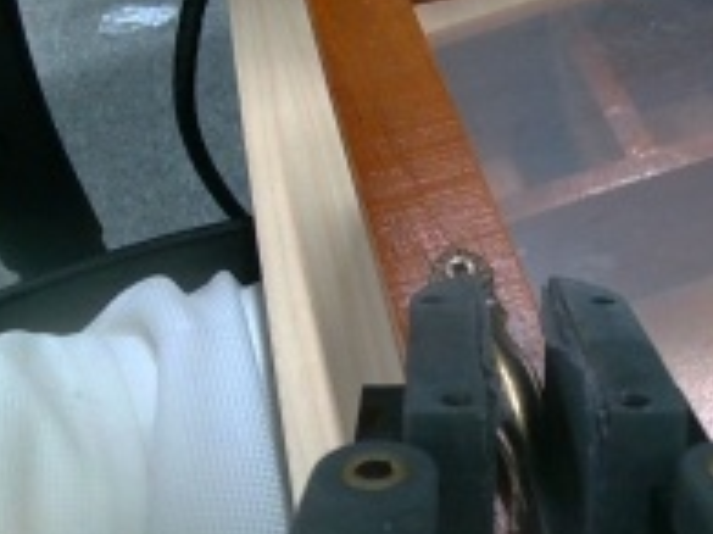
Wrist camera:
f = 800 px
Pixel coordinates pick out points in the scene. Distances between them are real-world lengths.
how far between point column 27, row 71 and point column 151, row 246
Roughly is fine. Tell me briefly. Close to 111 millimetres.
What's the depth of point column 27, row 71 in this frame? Roughly is fine. Tell me briefly. Looks like 408 millimetres.
Between point column 462, row 382 and point column 34, row 407, what's the distance? Roughly is fine. Tell me briefly. That's roughly 254 millimetres.
If you measured from the camera, how much farther would point column 34, row 407 be than point column 462, row 382? Roughly is fine. Tell me briefly. Something like 217 millimetres.
Determine the additional camera distance of point column 151, row 246 over point column 199, row 517. Roughly is fine. Tell me briefly. Estimated 192 millimetres.
Depth reading at point column 440, row 118? Roughly is fine. Tell me briefly. Its depth is about 181 millimetres.
Estimate the camera's range to point column 436, row 42. Roughly is fine. Tell me briefly. 205 millimetres.
What's the 3D distance point column 199, row 517 to point column 436, row 42? Roughly is fine. Tell me briefly. Looks like 176 millimetres.
